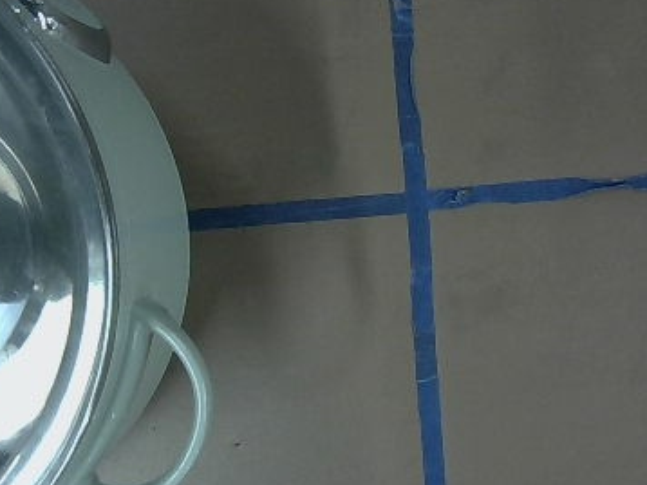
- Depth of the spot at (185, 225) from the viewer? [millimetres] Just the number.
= 354
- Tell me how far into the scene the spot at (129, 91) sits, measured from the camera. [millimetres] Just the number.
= 329
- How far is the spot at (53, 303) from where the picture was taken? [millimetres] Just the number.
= 344
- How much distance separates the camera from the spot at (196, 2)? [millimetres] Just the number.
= 383
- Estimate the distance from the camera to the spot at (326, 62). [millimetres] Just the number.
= 383
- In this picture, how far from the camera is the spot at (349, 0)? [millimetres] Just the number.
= 381
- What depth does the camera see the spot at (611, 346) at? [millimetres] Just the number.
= 388
